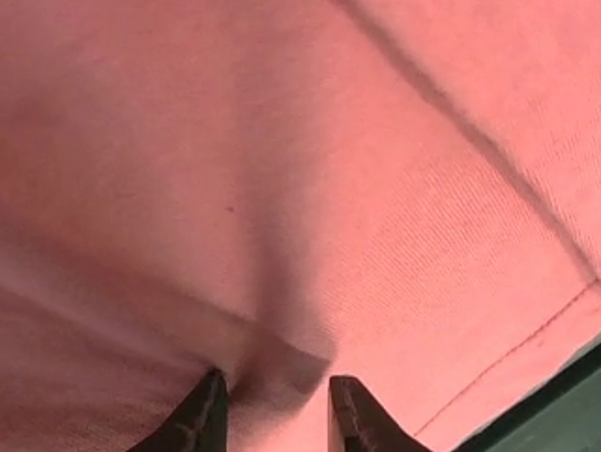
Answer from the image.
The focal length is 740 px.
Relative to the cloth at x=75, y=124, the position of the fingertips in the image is lower.
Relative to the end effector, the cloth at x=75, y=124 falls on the left.
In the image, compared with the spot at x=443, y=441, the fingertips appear higher.
